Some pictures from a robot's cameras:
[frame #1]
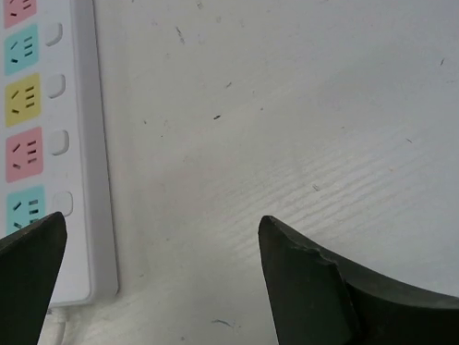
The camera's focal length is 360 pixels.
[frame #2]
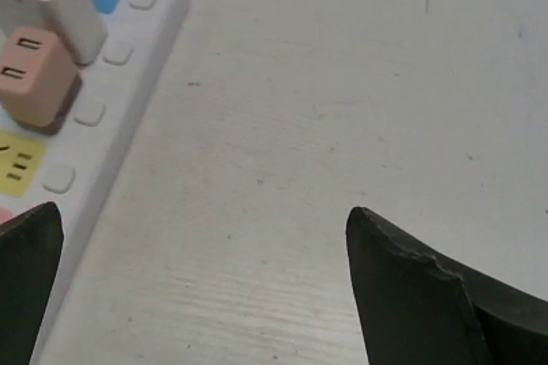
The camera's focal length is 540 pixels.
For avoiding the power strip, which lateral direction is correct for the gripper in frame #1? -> right
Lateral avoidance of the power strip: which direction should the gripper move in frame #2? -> right
